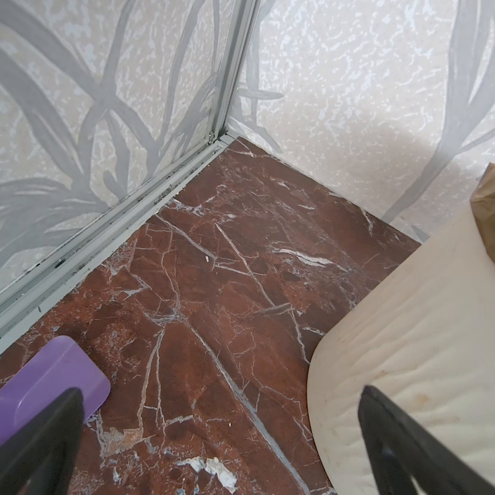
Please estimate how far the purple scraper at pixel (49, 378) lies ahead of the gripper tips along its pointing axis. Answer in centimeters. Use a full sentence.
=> The remaining forward travel before the fingers are even with the purple scraper at pixel (49, 378) is 9.8 cm.
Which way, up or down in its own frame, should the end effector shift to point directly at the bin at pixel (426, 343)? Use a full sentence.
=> In the tool frame, the vertical direction toward the bin at pixel (426, 343) is down.
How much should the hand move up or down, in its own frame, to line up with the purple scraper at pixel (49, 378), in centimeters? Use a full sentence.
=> For the arm to point straight at the purple scraper at pixel (49, 378), its up/down shift in the tool frame is 11.0 cm down.
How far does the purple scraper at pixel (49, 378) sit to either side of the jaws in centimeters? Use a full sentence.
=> Seen from the wrist camera, the purple scraper at pixel (49, 378) is offset from the fingertips by 14.3 cm to the left.
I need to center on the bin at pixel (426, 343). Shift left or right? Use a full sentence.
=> With the gripper as reference, the bin at pixel (426, 343) sits to the right.
